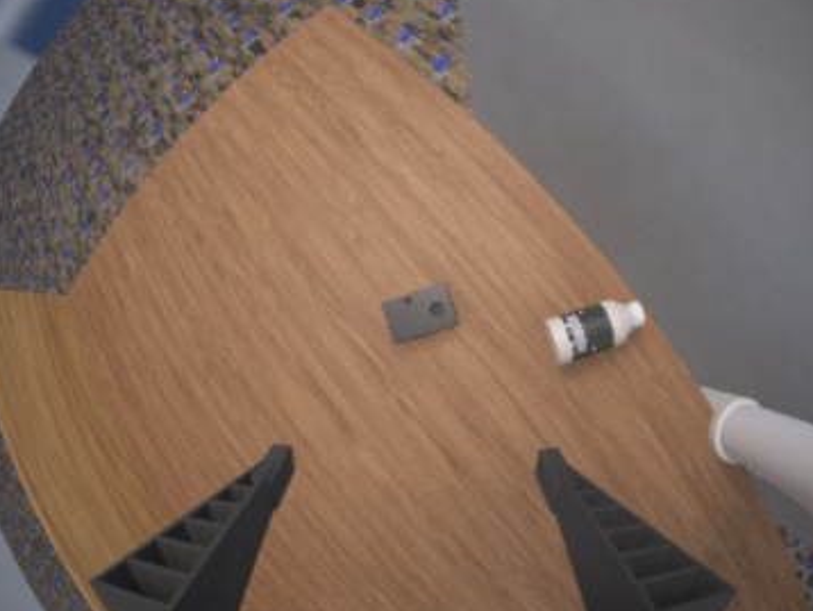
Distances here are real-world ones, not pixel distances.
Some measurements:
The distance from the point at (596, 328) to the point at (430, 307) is 7.8 inches.
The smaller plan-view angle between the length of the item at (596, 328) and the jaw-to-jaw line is 19 deg.
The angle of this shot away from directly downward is 13 deg.
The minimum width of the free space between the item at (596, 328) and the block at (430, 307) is 4.1 inches.
